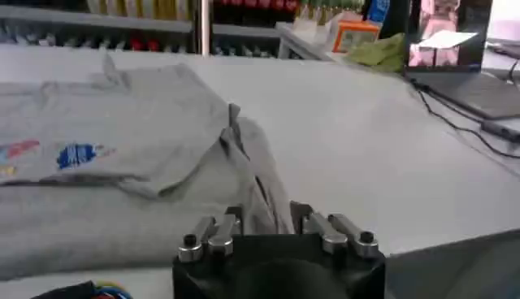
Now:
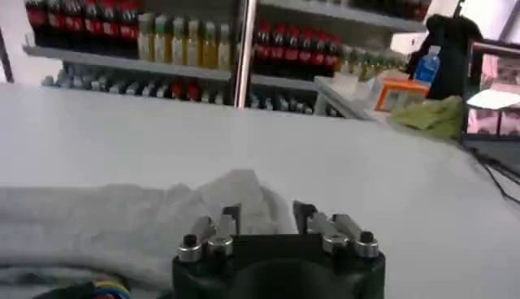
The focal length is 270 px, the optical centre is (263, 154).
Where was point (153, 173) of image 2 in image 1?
[144, 113]
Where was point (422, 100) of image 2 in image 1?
[373, 39]
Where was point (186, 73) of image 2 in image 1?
[143, 26]
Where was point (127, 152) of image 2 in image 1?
[114, 99]
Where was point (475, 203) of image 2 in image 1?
[407, 119]
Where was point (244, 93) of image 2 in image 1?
[208, 43]
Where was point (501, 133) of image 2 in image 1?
[436, 65]
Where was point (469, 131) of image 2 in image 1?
[410, 64]
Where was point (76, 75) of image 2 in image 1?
[18, 35]
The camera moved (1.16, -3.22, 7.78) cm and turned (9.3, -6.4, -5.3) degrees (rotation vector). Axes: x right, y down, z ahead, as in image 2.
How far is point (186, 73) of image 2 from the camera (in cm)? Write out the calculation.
In image 1: (143, 26)
Lens distortion: small
Corrected for the turn = (143, 26) rotated by (-9.3, 6.4, 5.3) degrees = (193, 72)
Parallax in x = 193 - 186 = 7 px, too small to triangulate
Depth by eye ≈ 127.9 cm
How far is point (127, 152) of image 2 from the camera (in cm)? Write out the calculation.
In image 1: (114, 99)
Lens distortion: small
Corrected for the turn = (114, 99) rotated by (-9.3, 6.4, 5.3) degrees = (157, 134)
Parallax in x = 157 - 127 = 30 px
Pixels from centre = 157 - 263 = -106 px
Depth = (focal length × move right - pixels from centre × move ahead) / parallax = (270 × 1.16 - (-106) × 7.78) / 30 = (313.2 - (-824.68)) / 30 = 1137.88 / 30 = 37.9 cm
